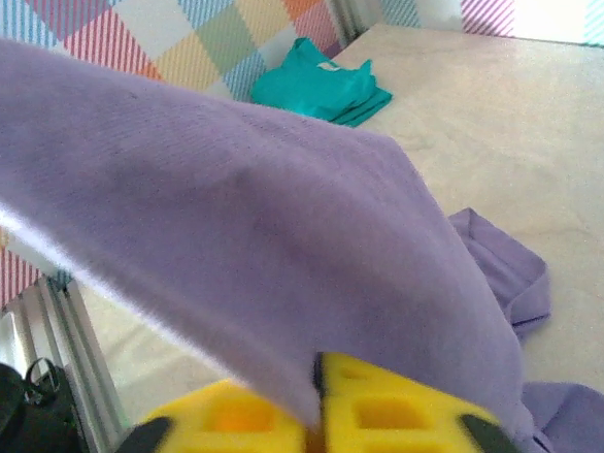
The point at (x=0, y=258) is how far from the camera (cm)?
61.2 centimeters
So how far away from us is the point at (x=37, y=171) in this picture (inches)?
2.2 inches
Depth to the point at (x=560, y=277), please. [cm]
34.2 centimeters
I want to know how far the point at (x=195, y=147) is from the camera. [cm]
7.6 centimeters
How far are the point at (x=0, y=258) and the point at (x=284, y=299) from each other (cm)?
69.5 centimeters
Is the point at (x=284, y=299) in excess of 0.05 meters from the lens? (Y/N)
Y
